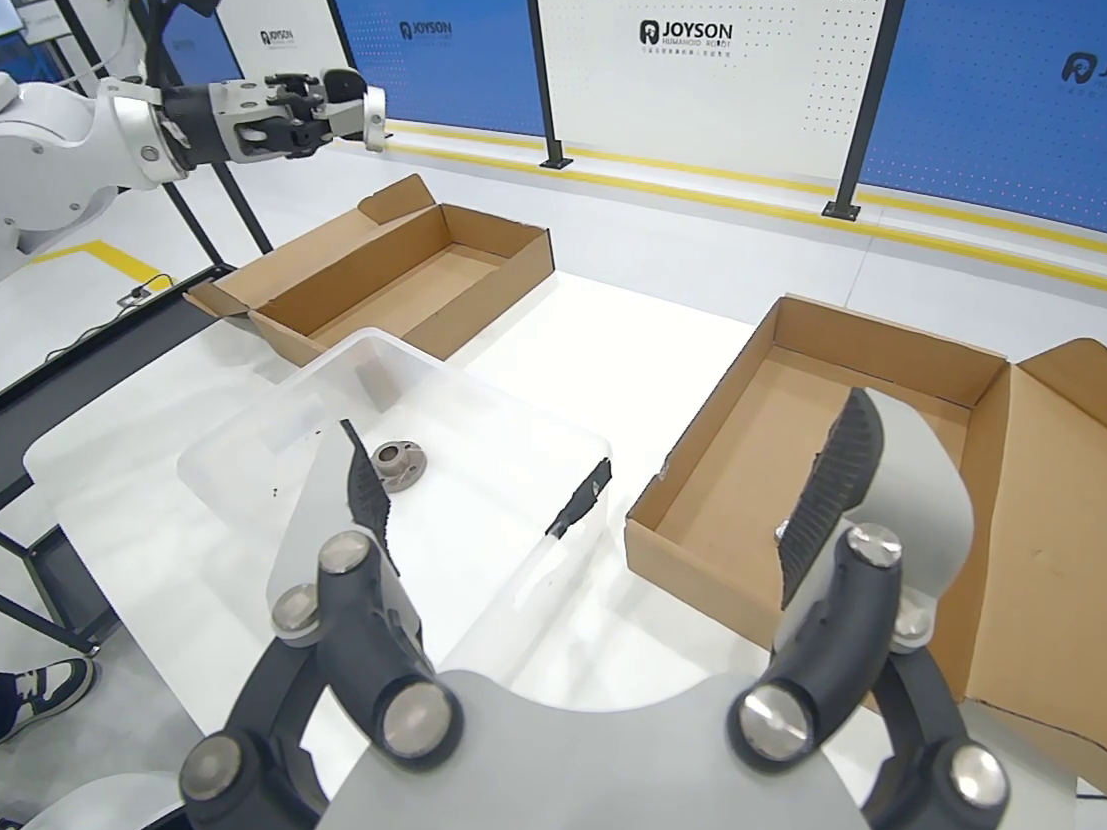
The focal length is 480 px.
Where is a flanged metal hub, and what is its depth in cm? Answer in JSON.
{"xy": [399, 464], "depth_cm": 44.0}
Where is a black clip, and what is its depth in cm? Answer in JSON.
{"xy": [579, 497], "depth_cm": 31.5}
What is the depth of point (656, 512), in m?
0.379
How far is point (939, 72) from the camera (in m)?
1.470
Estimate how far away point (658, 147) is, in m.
2.134
